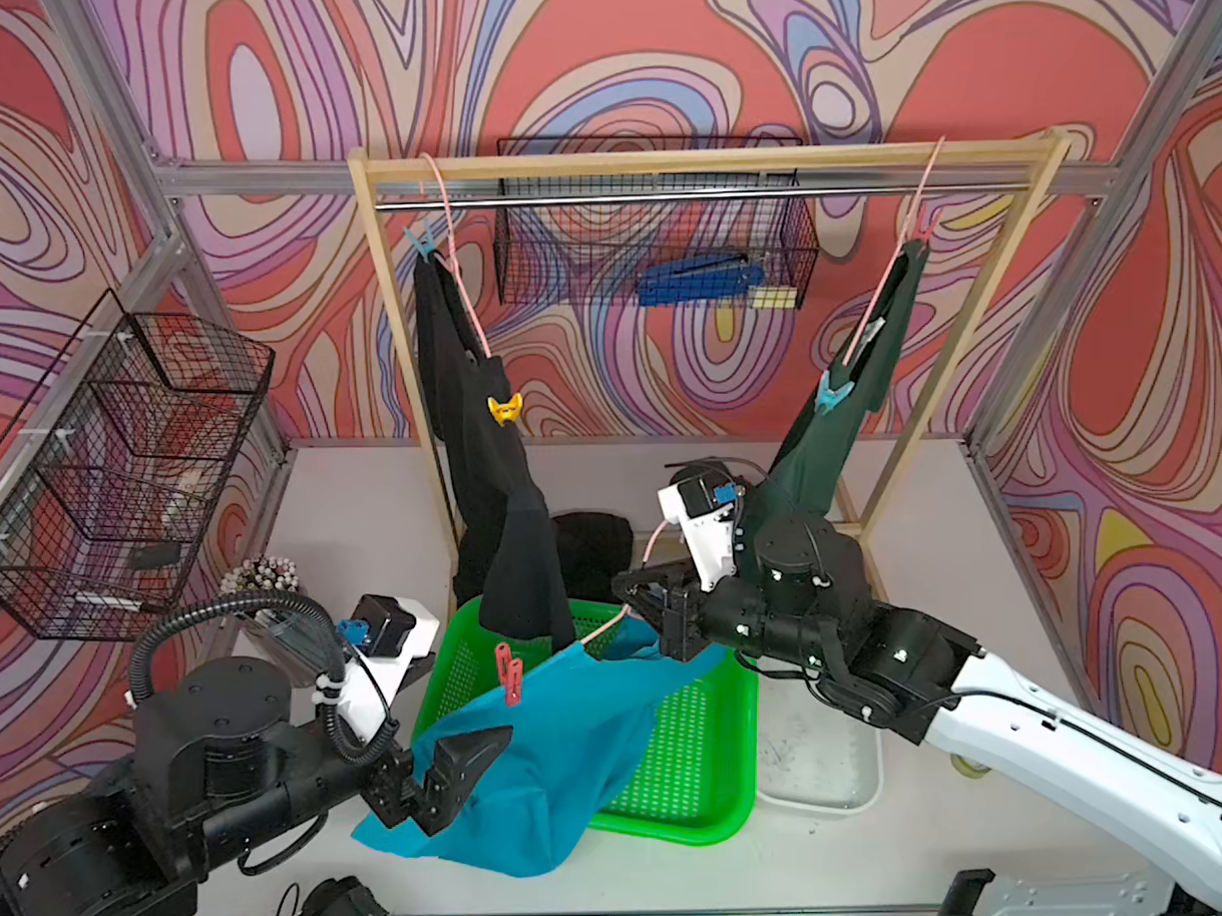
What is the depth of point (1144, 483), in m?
0.90
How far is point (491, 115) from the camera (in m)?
0.88
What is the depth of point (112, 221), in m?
0.86
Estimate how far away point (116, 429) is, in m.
0.81
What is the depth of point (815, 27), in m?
0.81
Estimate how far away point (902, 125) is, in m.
0.89
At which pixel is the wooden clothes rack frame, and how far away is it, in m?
(368, 167), 0.606 m
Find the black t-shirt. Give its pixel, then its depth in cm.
(515, 564), 68.1 cm
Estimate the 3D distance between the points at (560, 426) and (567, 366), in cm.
12.4
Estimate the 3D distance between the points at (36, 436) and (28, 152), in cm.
28.5
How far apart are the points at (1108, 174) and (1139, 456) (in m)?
0.35
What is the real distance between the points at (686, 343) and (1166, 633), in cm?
72.0
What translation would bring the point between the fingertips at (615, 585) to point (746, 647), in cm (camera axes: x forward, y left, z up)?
-9.3, -10.2, -4.0
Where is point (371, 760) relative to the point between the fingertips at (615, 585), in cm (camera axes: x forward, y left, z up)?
-20.4, 16.2, -9.2
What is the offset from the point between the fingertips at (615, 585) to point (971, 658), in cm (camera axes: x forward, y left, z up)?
-17.3, -24.0, -3.3
